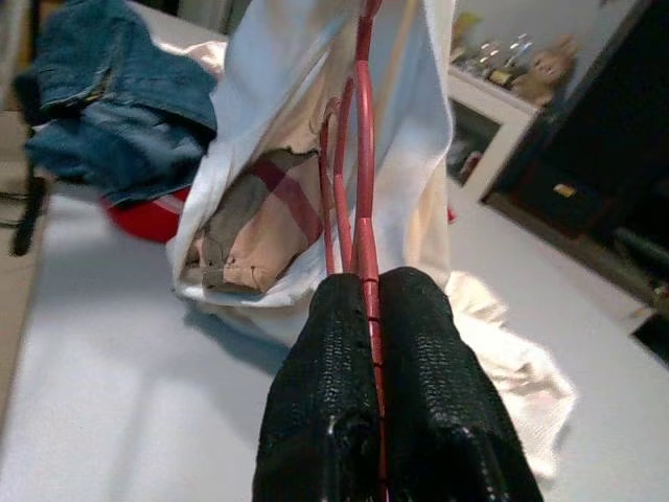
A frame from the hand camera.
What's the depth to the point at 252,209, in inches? 10.7 inches
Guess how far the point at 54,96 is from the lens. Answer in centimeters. 34.5 centimeters
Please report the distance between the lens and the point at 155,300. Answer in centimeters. 30.6 centimeters
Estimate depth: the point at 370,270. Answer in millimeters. 95 millimeters
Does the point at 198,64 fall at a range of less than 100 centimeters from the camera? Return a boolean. true
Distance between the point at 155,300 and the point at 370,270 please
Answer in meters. 0.254 meters
